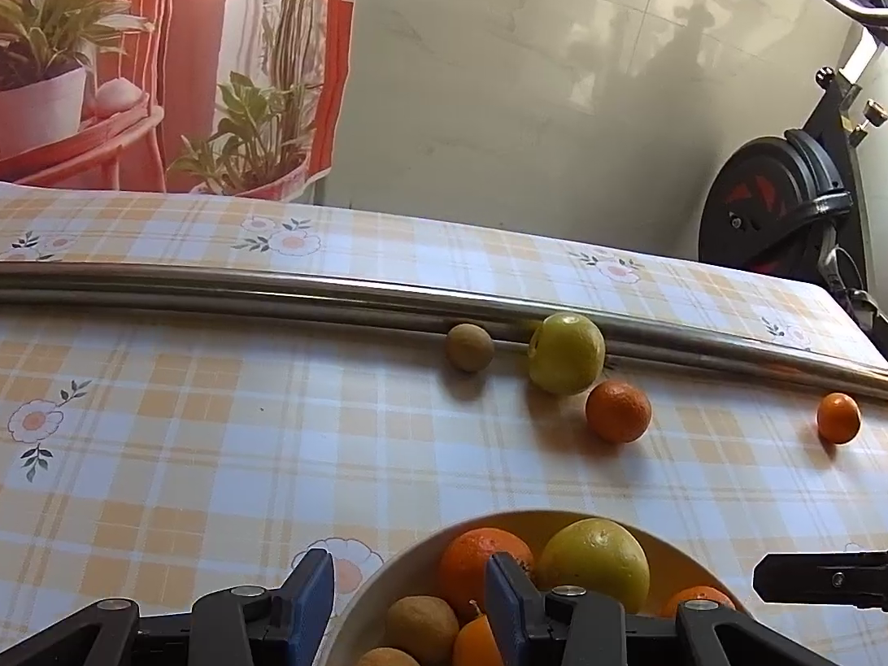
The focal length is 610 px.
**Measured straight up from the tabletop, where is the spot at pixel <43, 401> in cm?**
0.0 cm.

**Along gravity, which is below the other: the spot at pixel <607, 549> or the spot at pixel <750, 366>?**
The spot at pixel <750, 366>.

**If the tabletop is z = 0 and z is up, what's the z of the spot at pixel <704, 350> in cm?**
2.0 cm.

